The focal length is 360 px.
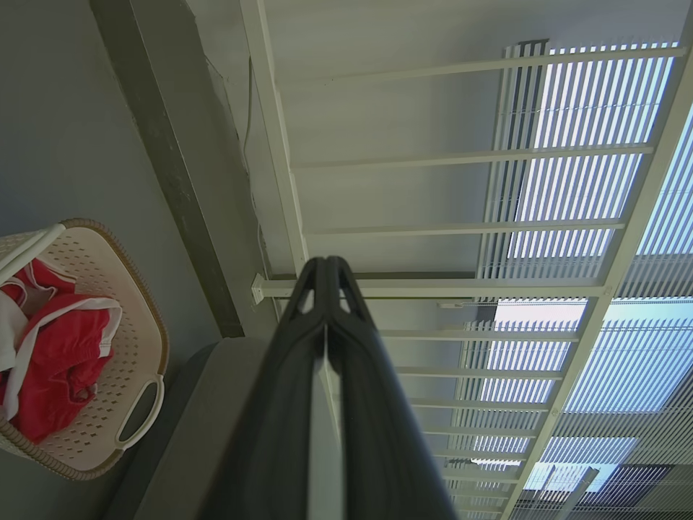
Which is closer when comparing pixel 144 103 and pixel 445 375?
pixel 144 103

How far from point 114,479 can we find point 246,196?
0.743 meters

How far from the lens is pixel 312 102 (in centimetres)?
93.3

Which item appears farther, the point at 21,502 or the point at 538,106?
the point at 538,106

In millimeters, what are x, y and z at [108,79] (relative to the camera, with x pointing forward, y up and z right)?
(564, 321, -421)

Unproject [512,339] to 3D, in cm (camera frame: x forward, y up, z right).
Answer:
(111.8, -23.8, 50.2)

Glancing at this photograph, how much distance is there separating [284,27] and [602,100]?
28.15 inches

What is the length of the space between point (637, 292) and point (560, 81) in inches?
30.10

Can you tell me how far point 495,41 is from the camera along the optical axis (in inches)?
31.20

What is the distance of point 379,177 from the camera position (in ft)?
3.370

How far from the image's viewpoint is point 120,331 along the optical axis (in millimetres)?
490

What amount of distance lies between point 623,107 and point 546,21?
249mm

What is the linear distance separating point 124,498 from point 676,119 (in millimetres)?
1221

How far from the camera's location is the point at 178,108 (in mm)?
669

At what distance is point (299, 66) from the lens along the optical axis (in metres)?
0.833

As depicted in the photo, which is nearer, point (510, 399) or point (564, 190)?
point (564, 190)

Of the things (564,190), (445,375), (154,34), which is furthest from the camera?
(445,375)

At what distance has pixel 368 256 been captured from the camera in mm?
1179

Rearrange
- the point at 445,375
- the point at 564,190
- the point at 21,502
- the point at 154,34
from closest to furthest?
1. the point at 21,502
2. the point at 154,34
3. the point at 564,190
4. the point at 445,375

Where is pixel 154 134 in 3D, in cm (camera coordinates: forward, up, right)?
(65.1, 25.0, -38.1)

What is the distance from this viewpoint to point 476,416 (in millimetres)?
1339

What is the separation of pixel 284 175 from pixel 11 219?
0.537 meters

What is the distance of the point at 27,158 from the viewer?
42.1cm
